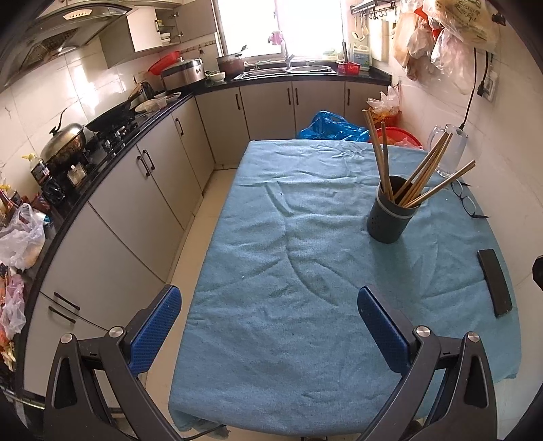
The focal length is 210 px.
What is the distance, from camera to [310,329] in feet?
0.881

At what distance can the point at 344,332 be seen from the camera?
0.848 ft

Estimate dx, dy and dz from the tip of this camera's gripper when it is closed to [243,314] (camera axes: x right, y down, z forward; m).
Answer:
(-0.040, 0.098, 0.163)

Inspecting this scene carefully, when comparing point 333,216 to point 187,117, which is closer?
point 333,216

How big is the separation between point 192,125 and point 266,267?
1.379 metres

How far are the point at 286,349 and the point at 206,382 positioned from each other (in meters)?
0.128

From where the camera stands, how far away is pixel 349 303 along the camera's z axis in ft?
0.942

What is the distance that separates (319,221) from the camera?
396 mm

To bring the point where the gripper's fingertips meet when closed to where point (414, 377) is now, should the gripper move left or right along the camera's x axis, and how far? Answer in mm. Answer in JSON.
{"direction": "right", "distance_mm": 47}

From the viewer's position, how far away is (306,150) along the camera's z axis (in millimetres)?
565

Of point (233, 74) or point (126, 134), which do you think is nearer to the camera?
point (126, 134)

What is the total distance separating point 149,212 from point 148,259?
245mm

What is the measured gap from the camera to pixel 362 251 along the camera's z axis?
342 mm

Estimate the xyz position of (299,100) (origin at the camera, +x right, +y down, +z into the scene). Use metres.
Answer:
(0.205, -0.878, 1.255)

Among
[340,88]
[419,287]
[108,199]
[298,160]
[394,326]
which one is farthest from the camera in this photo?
[340,88]

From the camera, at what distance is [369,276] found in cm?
31.0

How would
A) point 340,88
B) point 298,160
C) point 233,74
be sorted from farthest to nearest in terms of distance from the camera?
point 233,74, point 340,88, point 298,160

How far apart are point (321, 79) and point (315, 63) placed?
472 mm

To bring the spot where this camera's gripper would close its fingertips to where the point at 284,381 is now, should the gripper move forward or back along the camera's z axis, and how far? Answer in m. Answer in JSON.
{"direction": "forward", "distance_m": 0.092}

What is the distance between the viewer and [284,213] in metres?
0.416

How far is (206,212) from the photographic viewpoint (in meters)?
1.483

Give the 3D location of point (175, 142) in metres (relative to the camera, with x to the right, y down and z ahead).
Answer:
(-0.587, -0.522, 1.130)

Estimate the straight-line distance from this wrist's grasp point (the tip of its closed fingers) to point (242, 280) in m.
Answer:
0.211

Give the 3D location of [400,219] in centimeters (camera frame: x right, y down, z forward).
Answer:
(21.0, -1.1, 28.9)

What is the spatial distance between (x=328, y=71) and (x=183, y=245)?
1595mm

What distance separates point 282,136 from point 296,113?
225 millimetres

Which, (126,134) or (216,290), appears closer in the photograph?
(216,290)
